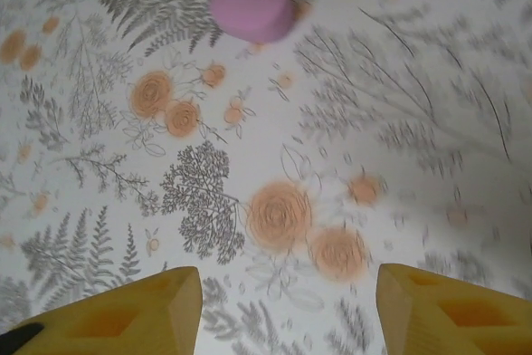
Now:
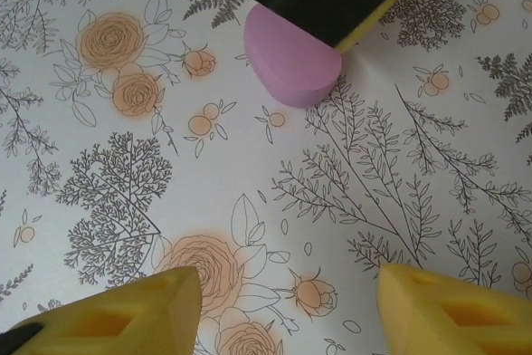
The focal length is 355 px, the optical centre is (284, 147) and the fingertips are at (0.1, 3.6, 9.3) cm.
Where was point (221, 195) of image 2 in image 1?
[268, 154]
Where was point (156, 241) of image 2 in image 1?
[237, 208]
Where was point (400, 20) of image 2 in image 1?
out of view
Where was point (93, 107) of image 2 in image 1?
[158, 142]
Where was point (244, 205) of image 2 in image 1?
[287, 152]
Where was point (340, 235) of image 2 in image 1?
[367, 137]
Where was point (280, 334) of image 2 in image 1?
[355, 229]
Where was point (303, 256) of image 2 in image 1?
[346, 166]
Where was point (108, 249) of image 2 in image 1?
[208, 229]
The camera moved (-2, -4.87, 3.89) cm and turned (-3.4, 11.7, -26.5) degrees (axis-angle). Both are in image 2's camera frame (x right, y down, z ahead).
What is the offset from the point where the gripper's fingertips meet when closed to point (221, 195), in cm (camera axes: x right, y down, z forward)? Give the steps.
Same point in image 1: (268, 154)
Lens distortion: small
Corrected for the turn = (268, 154) rotated by (3.4, -11.7, 26.5) degrees = (200, 108)
Disparity in y = 108 - 195 = -87 px
Pixels from centre = 108 - 147 = -39 px
Depth = (focal length * move down - pixels from centre * move ahead) / disparity = (355 * (-4.87) - (-39) * 3.89) / (-87) = (-1728.85 - (-151.71)) / (-87) = -1577.14 / (-87) = 18.1 cm
Right of the camera = (x - centre x) * depth / focal length = (221 - 284) * 18.1 / 355 = -3.2 cm
Down from the camera = (y - centre y) * depth / focal length = (195 - 147) * 18.1 / 355 = 2.4 cm
Offset = (right, down, depth) - fingertips = (-3.2, 2.4, 18.1) - (0.1, 3.6, 9.3) = (-3.3, -1.2, 8.8) cm
Is that point where the fingertips would close? no
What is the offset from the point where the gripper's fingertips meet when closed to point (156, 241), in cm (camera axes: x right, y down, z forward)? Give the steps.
Same point in image 1: (237, 208)
Lens distortion: small
Corrected for the turn = (237, 208) rotated by (3.4, -11.7, 26.5) degrees = (144, 144)
Disparity in y = 144 - 241 = -97 px
Pixels from centre = 144 - 147 = -3 px
Depth = (focal length * move down - pixels from centre * move ahead) / disparity = (355 * (-4.87) - (-3) * 3.89) / (-97) = (-1728.85 - (-11.67)) / (-97) = -1717.18 / (-97) = 17.7 cm
Right of the camera = (x - centre x) * depth / focal length = (156 - 284) * 17.7 / 355 = -6.4 cm
Down from the camera = (y - centre y) * depth / focal length = (241 - 147) * 17.7 / 355 = 4.7 cm
Offset = (right, down, depth) - fingertips = (-6.4, 4.7, 17.7) - (0.1, 3.6, 9.3) = (-6.5, 1.1, 8.4) cm
Is that point where the fingertips would close? no
